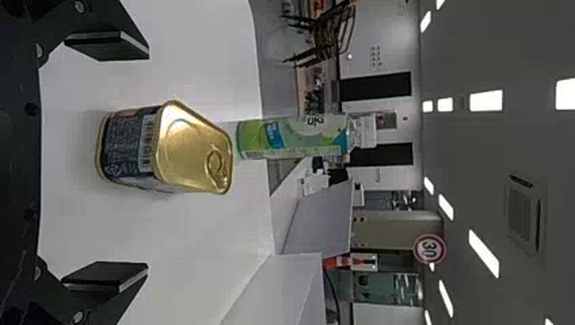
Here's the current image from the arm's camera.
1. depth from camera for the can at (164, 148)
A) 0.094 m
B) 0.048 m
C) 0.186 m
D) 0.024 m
C) 0.186 m
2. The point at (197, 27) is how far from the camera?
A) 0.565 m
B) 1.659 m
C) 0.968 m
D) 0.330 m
D) 0.330 m
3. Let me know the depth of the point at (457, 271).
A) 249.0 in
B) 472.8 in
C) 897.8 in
A) 249.0 in
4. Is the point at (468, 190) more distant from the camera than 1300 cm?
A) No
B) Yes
A) No
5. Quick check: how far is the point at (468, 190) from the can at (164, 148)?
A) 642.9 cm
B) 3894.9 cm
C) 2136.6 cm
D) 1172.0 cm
A) 642.9 cm
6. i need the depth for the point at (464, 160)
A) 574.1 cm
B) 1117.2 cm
A) 574.1 cm
